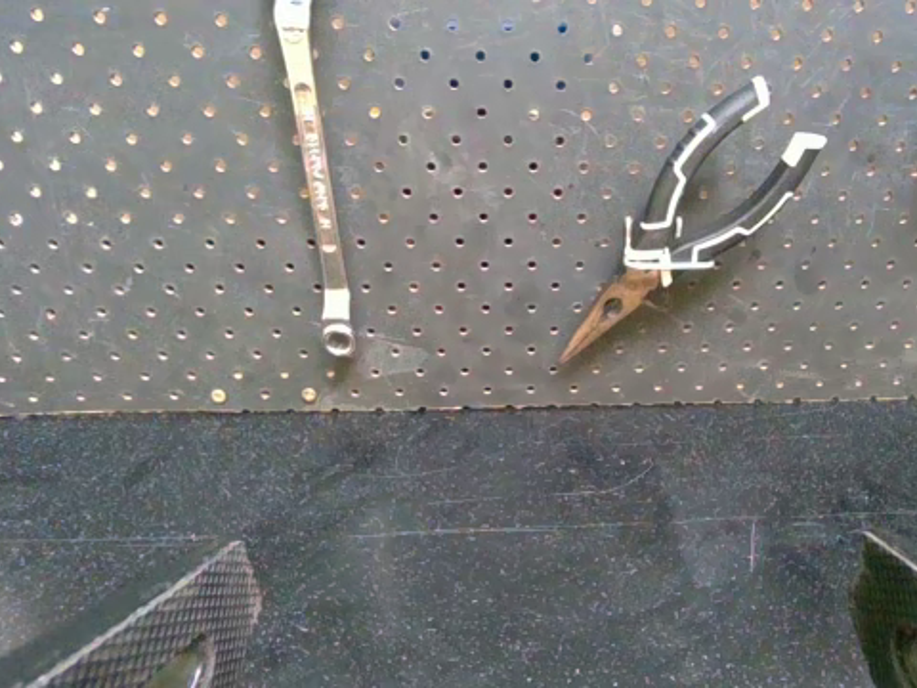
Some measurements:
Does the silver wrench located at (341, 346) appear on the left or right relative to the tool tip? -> Left
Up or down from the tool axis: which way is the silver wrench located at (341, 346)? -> Down
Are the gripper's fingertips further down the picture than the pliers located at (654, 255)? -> Yes
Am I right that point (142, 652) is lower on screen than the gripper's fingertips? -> Yes
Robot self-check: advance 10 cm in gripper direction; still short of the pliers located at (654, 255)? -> Yes
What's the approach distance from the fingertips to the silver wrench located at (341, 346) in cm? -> 23.1 cm
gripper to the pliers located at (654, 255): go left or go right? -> Right
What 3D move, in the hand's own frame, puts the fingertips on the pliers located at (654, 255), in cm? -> 4.3 cm right, 2.2 cm down and 22.7 cm forward
